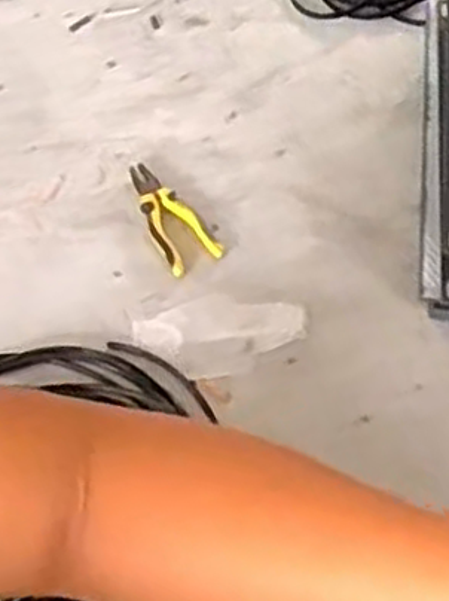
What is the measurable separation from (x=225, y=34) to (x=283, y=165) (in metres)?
0.269

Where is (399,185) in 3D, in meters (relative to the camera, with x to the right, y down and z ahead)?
(0.239, -0.159, 1.361)

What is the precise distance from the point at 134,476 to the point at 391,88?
46.34 inches

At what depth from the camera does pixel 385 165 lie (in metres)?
1.374

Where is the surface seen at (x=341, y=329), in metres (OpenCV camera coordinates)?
(0.139, 0.034, 1.200)

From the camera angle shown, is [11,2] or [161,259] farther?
[11,2]

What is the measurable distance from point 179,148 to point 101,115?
0.129m

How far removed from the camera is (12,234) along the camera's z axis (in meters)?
1.281

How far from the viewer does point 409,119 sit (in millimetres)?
1416

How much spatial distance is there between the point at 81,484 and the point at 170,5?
1269 mm

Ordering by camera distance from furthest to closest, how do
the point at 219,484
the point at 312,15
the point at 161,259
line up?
the point at 312,15
the point at 161,259
the point at 219,484

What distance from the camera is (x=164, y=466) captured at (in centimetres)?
35.5

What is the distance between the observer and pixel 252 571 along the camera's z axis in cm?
34.9

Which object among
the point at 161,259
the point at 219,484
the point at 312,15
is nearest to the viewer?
the point at 219,484

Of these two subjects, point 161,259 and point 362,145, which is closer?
point 161,259

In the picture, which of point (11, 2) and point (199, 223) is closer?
point (199, 223)

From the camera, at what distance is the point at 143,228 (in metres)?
1.278

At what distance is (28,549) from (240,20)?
50.32 inches

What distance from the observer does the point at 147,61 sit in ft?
4.772

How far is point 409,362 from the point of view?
1189 mm

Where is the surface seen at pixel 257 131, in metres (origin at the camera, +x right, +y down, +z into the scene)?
(0.048, -0.239, 1.392)

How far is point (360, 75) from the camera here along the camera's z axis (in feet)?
4.770

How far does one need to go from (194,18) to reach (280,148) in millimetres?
277
